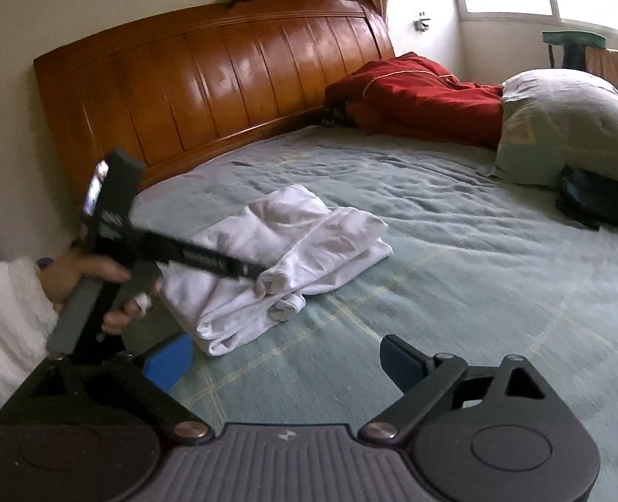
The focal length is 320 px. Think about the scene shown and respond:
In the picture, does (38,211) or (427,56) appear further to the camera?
(427,56)

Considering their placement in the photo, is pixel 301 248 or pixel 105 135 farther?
pixel 105 135

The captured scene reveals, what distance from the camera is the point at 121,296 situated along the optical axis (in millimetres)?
250

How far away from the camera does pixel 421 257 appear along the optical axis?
35.8 centimetres

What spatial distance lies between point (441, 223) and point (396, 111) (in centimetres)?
53.2

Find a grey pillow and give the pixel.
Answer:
(569, 125)

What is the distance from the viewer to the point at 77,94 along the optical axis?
0.673m

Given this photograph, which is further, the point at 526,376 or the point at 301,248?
the point at 301,248

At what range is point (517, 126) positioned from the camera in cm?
51.8

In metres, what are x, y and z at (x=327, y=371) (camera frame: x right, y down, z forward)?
(0.016, 0.097, 0.249)

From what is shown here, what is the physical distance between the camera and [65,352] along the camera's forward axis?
0.214 meters

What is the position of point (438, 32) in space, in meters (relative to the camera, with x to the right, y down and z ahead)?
(0.909, -1.490, 1.696)

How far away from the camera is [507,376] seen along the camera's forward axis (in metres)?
0.073

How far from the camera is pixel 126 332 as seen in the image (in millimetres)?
343

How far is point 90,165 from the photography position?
29.85 inches

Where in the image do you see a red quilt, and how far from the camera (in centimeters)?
(419, 96), 76.3 centimeters

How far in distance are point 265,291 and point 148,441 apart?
0.256 m

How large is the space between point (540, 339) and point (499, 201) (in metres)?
0.293

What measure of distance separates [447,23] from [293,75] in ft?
5.204

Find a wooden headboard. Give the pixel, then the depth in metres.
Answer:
[220,83], 0.925 metres
